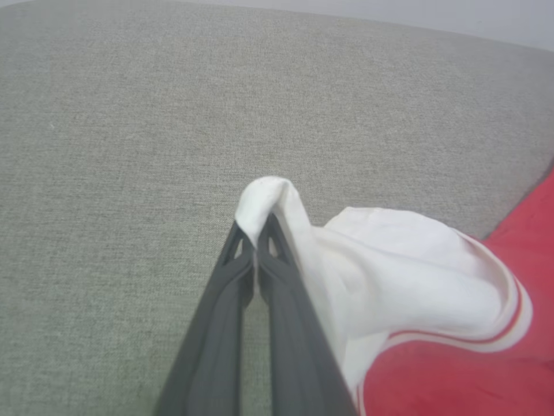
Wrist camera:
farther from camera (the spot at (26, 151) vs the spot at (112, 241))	the spot at (26, 151)
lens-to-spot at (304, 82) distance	243mm
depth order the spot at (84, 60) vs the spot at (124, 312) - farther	the spot at (84, 60)
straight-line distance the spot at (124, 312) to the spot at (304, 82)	216mm
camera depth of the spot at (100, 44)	252mm
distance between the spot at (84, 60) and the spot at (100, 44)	30mm
